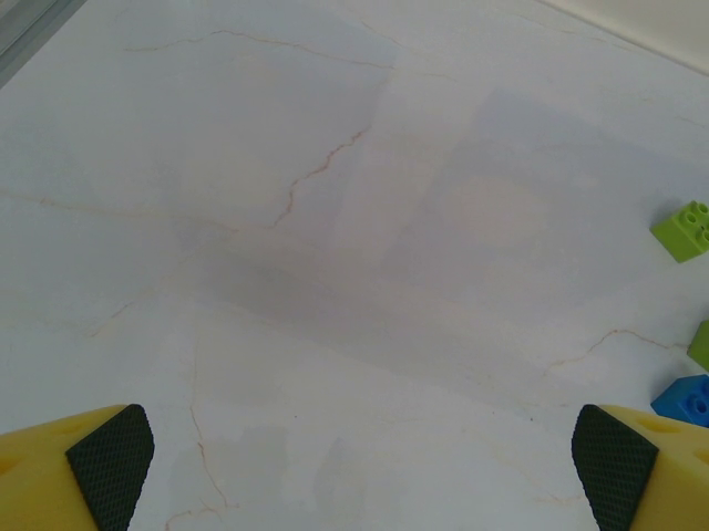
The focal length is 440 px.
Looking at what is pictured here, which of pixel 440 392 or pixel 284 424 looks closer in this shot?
pixel 284 424

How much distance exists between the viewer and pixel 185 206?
248 millimetres

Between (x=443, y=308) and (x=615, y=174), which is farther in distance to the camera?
(x=615, y=174)

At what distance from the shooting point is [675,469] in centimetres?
6.5

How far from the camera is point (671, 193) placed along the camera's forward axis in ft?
1.097

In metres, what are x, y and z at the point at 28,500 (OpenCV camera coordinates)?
(-0.046, 0.034, 0.061)

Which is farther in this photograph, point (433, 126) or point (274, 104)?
point (433, 126)

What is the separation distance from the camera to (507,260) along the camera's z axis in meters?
0.279

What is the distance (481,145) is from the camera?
12.29 inches

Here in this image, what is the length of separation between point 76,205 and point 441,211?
21.3 centimetres

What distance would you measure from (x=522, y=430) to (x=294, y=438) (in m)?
0.125

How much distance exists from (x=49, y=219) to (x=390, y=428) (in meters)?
0.211

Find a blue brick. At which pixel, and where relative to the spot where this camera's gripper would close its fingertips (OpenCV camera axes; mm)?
(685,398), offset (188, 42, 154)

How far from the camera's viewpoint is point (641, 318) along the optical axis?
28.4cm

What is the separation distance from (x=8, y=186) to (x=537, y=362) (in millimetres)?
312

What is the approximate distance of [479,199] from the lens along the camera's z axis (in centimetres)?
29.2

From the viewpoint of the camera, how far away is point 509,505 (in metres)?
0.222

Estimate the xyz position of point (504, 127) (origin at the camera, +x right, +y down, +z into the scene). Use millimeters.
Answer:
(112, -102, 324)
